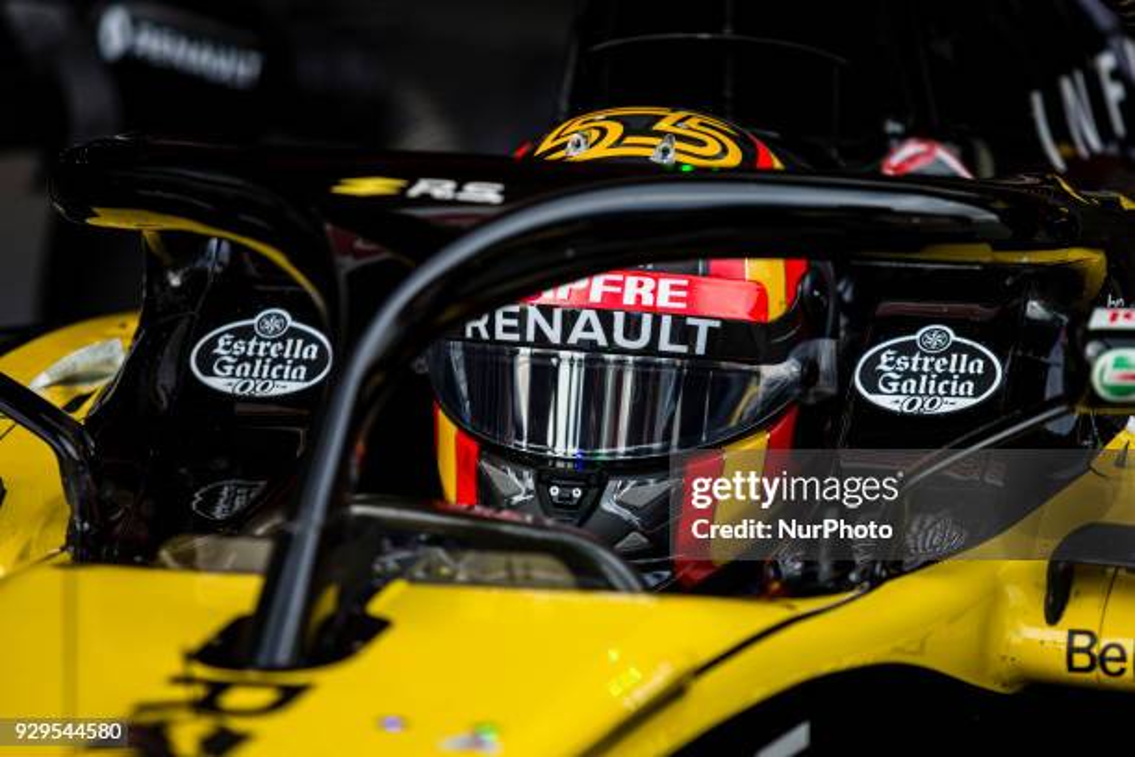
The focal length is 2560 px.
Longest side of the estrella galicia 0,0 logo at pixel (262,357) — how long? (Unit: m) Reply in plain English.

From one end to the other, the estrella galicia 0,0 logo at pixel (262,357) is roughly 0.11 metres.

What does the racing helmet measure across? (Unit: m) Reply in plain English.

The width of the racing helmet is 0.20 metres.

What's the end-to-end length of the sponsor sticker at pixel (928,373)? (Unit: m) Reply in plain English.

The estimate for the length of the sponsor sticker at pixel (928,373) is 0.10 metres.

